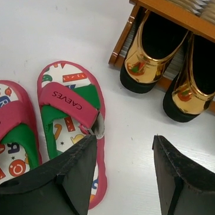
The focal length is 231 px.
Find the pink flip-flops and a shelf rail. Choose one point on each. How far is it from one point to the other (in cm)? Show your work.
Pink flip-flops: at (70, 102), depth ≈ 33.9 cm
Shelf rail: at (208, 28), depth ≈ 32.7 cm
Difference across the image ≈ 22.6 cm
Depth difference = 33.9 − 32.7 = 1.2 cm
Straight-line distance = √(difference across the image² + depth difference²) = √(22.6² + 1.2²) = 22.6 cm
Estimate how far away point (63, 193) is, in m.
0.08
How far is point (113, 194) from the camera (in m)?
0.41
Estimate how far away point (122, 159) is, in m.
0.42
